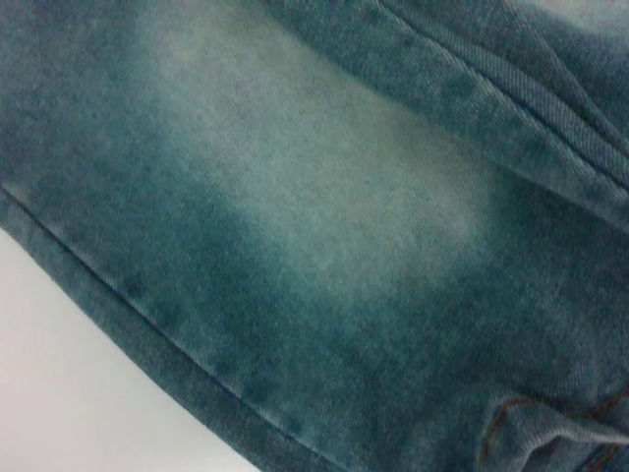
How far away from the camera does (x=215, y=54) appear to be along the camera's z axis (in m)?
0.249

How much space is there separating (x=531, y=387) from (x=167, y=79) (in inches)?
7.31

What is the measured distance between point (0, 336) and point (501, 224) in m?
0.207

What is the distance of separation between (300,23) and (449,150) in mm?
71

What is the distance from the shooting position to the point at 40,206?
0.256 m

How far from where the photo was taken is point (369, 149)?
0.225 metres

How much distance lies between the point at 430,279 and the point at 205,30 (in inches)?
5.53

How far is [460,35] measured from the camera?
0.191 metres

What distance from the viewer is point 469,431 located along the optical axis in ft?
0.643

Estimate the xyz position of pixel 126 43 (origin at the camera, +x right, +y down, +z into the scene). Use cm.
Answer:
(-8.5, -8.4, 26.1)

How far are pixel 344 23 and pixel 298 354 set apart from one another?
118 millimetres

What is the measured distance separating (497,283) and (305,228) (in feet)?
0.237

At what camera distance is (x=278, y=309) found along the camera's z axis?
0.729 ft

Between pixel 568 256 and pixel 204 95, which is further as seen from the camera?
pixel 204 95

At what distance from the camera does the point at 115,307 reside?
23.7cm

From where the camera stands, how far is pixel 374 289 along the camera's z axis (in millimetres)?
214

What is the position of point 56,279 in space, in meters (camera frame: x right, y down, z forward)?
(-0.109, 0.017, 0.247)

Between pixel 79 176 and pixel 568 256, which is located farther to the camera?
pixel 79 176

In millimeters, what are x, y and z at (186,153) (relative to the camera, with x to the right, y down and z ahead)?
(-55, -34, 244)

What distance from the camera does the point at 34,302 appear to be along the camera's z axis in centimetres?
25.0

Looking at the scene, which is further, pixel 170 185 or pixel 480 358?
pixel 170 185
